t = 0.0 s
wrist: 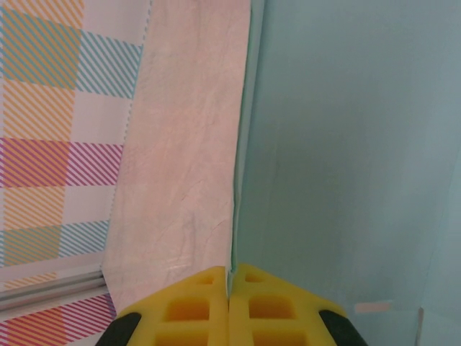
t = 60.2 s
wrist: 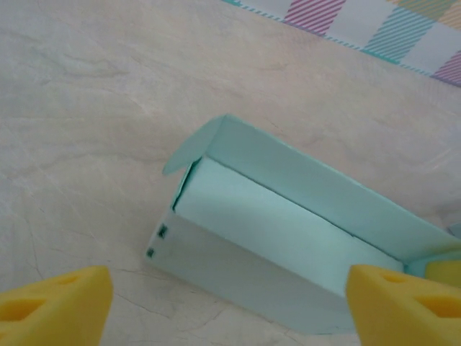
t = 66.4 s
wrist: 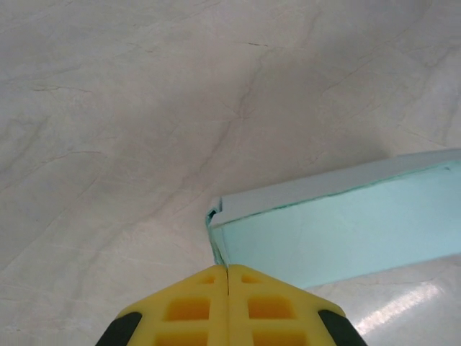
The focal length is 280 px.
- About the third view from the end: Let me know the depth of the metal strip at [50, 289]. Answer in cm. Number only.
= 58.4
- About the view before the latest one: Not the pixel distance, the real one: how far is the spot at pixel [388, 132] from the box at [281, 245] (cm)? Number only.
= 35.7
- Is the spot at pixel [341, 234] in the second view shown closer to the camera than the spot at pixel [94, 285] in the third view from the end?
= Yes.
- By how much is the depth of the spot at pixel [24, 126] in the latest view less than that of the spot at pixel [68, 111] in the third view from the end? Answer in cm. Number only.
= 20.6
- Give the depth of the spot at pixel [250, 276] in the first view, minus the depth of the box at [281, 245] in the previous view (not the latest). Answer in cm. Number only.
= -7.5
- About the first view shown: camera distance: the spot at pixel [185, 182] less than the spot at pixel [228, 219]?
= No.
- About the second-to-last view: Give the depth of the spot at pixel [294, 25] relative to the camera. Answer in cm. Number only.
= 53.4
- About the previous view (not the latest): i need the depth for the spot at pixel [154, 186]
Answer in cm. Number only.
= 26.6
